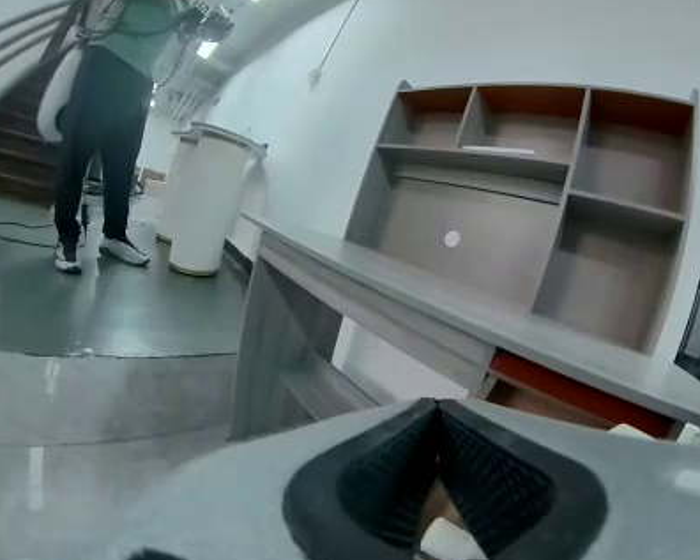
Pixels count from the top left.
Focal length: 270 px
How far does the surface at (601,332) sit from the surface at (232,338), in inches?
43.0
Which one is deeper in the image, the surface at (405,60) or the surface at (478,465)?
surface at (405,60)
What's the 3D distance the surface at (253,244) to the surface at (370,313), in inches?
60.5
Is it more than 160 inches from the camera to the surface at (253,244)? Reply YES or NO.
NO
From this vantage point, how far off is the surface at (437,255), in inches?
30.1
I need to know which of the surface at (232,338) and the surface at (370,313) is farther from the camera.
surface at (232,338)
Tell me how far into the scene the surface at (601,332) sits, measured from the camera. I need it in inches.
16.4
